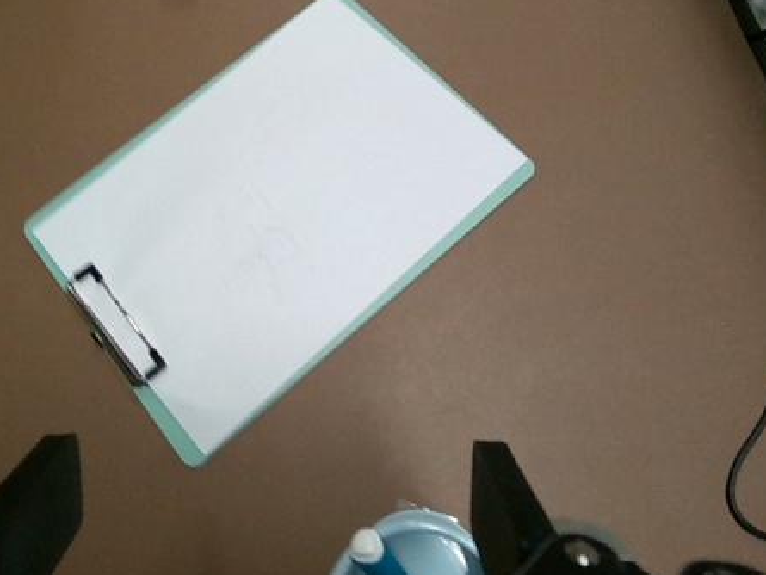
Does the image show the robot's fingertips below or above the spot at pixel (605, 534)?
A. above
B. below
A
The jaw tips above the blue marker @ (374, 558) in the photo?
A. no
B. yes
B
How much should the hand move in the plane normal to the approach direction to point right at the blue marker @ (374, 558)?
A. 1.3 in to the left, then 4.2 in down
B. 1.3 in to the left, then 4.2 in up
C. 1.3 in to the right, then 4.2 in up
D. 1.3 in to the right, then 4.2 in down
D
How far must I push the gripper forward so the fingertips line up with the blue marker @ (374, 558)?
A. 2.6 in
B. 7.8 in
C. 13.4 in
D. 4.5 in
D
